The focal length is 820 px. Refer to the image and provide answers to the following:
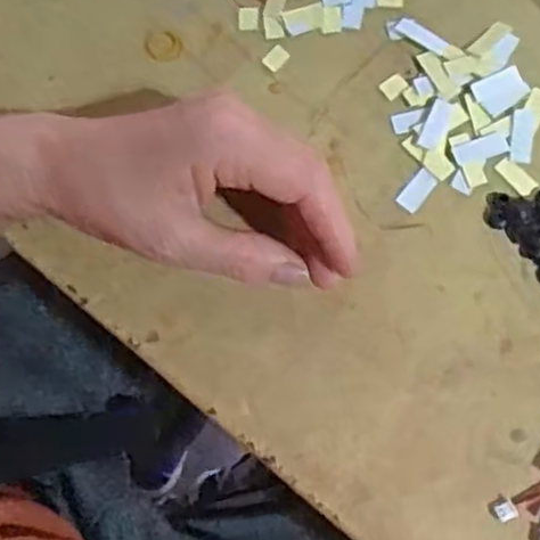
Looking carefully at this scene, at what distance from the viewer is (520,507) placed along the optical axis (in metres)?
0.360

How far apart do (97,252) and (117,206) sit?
0.233 ft

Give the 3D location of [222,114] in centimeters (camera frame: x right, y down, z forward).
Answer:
(-1.9, -6.2, 32.4)

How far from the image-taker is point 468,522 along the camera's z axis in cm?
36.1

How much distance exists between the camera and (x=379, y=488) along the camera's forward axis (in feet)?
1.201

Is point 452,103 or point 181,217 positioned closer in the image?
point 181,217

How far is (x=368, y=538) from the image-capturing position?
1.189ft

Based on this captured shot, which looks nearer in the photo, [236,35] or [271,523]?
[236,35]

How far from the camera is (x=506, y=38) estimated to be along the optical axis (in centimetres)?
42.0

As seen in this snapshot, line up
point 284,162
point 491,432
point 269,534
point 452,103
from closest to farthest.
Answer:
point 284,162, point 491,432, point 452,103, point 269,534

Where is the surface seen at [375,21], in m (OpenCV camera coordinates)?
(0.056, -0.132, 0.426)

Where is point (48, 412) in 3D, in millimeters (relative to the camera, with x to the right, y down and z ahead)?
(-147, 94, 564)

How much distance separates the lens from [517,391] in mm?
375

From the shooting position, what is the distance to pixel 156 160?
32.9 centimetres

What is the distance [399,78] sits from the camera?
1.366 feet

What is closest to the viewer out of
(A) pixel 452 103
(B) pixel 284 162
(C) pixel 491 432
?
(B) pixel 284 162

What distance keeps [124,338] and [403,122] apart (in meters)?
0.173

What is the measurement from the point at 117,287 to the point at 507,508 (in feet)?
0.659

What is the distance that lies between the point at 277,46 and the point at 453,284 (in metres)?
0.151

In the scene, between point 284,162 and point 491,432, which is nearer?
point 284,162

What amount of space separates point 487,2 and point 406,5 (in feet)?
0.145

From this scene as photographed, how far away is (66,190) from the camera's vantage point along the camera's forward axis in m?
0.334

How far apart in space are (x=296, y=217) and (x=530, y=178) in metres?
0.136
